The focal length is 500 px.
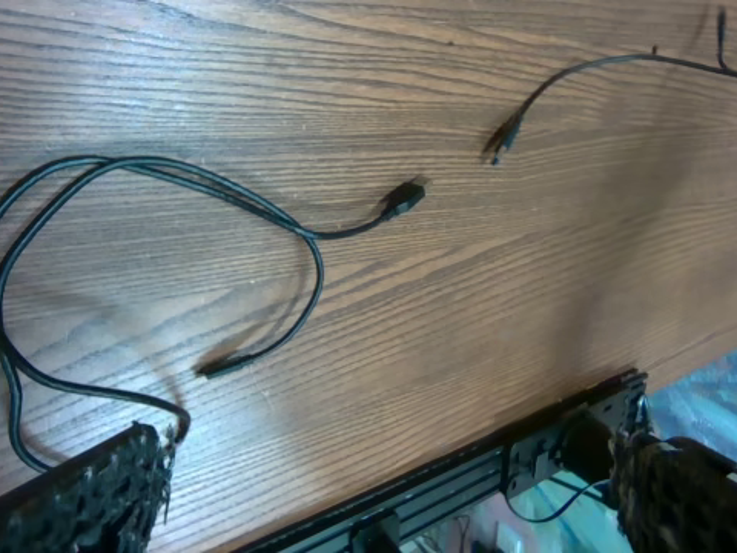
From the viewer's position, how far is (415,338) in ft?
1.340

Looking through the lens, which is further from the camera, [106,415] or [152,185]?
[106,415]

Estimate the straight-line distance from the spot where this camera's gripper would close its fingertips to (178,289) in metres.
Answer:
0.238

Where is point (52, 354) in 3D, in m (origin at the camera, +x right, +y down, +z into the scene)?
(-0.170, 0.042, 0.277)

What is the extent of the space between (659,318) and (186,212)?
0.580 meters

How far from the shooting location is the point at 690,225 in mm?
589

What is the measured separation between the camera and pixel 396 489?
1.416 feet

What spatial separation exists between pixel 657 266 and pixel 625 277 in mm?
64

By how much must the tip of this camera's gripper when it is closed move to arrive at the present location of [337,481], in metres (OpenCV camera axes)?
(-0.030, 0.133, 0.313)

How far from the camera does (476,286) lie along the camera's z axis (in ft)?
1.405

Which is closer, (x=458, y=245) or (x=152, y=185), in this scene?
(x=152, y=185)

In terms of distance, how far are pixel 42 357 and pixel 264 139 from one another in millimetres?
171

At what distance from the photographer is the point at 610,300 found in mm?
542

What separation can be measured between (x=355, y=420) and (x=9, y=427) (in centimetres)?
22.2

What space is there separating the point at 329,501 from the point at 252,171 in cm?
27.2

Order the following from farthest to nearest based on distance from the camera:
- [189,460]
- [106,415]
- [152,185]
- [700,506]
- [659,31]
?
[659,31], [189,460], [106,415], [152,185], [700,506]

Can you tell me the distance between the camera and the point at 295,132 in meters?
0.310

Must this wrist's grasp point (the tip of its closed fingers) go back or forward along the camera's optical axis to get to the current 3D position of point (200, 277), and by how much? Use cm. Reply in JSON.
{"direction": "forward", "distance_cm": 21.0}

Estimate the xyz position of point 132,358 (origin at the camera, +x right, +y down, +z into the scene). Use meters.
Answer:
(-0.137, 0.048, 0.299)

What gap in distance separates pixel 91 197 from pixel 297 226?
11.5 cm

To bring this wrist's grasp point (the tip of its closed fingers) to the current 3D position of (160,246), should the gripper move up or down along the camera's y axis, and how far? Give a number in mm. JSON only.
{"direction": "up", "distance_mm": 51}

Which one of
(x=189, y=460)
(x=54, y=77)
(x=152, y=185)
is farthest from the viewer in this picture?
(x=189, y=460)

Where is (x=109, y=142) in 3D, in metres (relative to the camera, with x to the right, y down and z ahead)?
(-0.132, -0.069, 0.263)

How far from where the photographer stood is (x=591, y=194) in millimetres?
475

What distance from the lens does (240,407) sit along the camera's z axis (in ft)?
1.130

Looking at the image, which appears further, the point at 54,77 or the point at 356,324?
the point at 356,324

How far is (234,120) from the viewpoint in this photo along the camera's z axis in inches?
11.41
